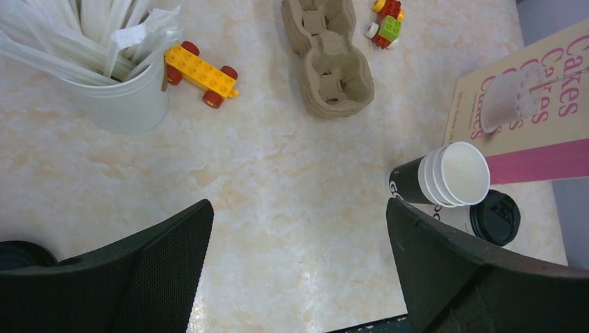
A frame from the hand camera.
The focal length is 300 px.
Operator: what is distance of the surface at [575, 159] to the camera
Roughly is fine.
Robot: 0.41 meters from the camera.
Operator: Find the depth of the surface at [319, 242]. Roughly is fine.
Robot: Approximately 0.47 meters.
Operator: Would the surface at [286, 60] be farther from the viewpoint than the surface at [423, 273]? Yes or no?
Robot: Yes
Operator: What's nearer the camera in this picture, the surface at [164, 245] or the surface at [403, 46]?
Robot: Should be the surface at [164, 245].
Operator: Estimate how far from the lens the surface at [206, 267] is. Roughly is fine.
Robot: Depth: 0.41 meters.
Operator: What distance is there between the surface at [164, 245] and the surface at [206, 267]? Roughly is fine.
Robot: Somewhere around 0.34 meters.
